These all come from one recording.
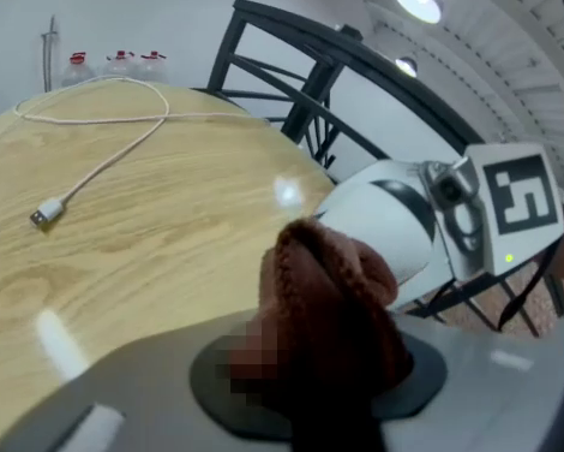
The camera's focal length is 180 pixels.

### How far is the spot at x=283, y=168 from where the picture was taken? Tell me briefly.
Roughly 0.256 m.

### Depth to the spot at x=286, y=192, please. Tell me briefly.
The spot at x=286, y=192 sits about 0.224 m away.

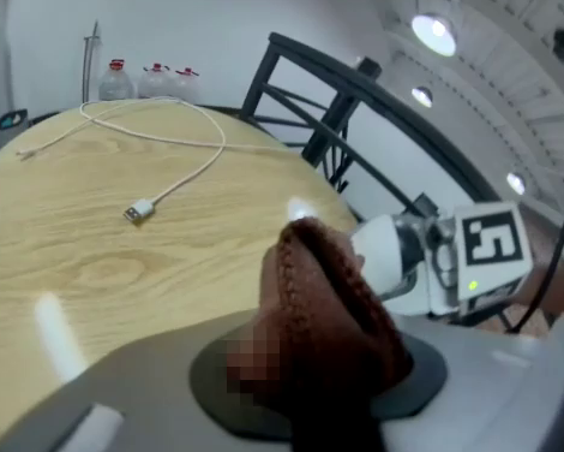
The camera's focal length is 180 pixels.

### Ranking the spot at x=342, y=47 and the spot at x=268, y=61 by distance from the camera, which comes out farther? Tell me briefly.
The spot at x=342, y=47 is further away.

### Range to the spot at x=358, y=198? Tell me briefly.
3.355 m from the camera.

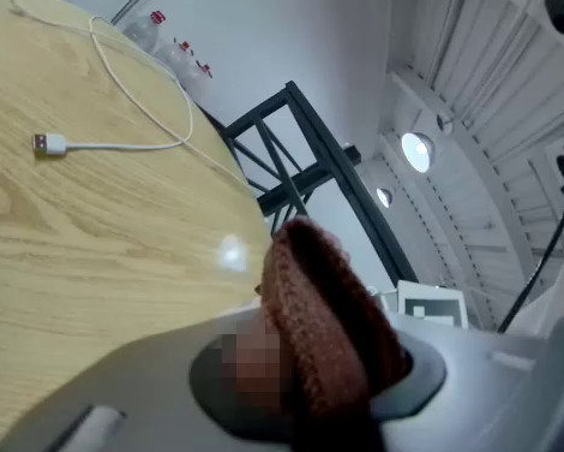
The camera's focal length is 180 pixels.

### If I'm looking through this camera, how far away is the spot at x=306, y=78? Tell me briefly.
It's 1.852 m away.

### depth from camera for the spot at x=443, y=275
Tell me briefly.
I'd estimate 3.317 m.

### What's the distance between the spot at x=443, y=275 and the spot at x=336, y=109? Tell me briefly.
Around 4.445 m, point to point.

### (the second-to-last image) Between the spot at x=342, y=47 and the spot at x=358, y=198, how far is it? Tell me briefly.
The distance is about 2.755 m.

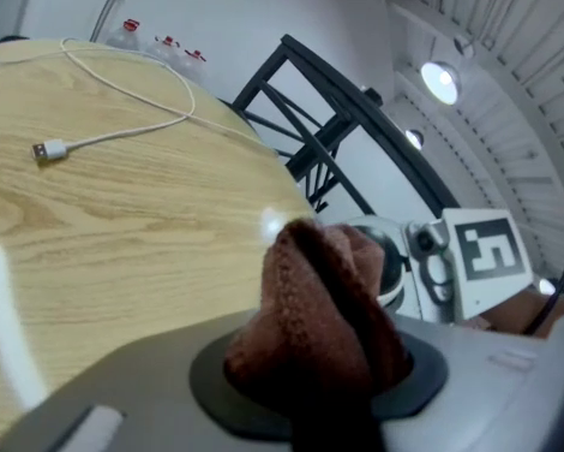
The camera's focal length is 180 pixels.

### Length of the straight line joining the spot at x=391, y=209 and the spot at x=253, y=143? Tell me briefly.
About 3.635 m, straight-line.

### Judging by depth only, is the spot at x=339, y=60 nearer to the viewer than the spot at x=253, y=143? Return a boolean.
false

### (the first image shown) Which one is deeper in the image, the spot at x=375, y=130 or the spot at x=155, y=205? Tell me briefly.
The spot at x=375, y=130 is farther.

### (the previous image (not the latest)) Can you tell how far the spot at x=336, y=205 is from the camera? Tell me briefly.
The spot at x=336, y=205 sits about 3.639 m away.

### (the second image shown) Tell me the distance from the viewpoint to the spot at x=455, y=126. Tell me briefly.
Roughly 2.324 m.

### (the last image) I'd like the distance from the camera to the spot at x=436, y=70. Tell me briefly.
It's 0.976 m away.

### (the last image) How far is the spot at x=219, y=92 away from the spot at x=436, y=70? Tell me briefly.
roughly 2.321 m

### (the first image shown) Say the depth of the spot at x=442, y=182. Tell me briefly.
Roughly 0.098 m from the viewpoint.

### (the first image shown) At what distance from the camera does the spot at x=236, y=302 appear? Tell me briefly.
Looks like 0.126 m.

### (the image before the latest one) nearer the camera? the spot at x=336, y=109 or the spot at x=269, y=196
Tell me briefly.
The spot at x=269, y=196 is closer to the camera.

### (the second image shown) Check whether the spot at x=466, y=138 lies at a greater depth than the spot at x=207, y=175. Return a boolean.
true

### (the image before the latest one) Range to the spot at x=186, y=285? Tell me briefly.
Depth: 0.161 m.

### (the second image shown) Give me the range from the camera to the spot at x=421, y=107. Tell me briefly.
2.579 m.

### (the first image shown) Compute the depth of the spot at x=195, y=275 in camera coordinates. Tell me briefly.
Its depth is about 0.126 m.

